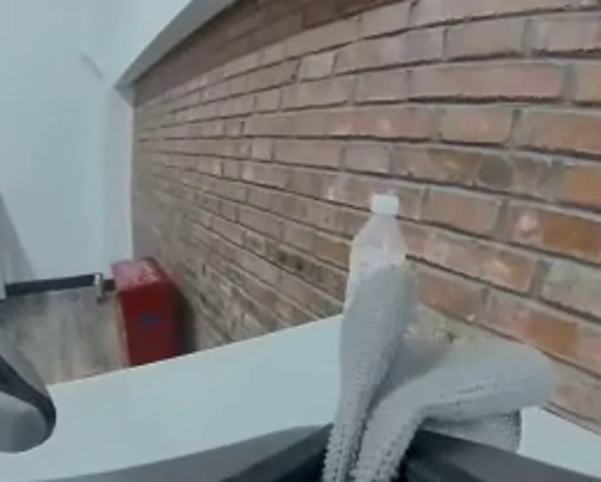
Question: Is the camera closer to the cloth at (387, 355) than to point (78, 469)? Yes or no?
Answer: Yes.

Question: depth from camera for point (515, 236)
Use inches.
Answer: Maybe 14.8 inches.

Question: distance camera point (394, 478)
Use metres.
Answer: Its depth is about 0.070 metres.

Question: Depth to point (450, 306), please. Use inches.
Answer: It's roughly 18.0 inches from the lens.

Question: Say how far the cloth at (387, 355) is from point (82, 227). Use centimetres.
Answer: Looks like 277.8 centimetres.

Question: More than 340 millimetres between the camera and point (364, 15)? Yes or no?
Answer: Yes.

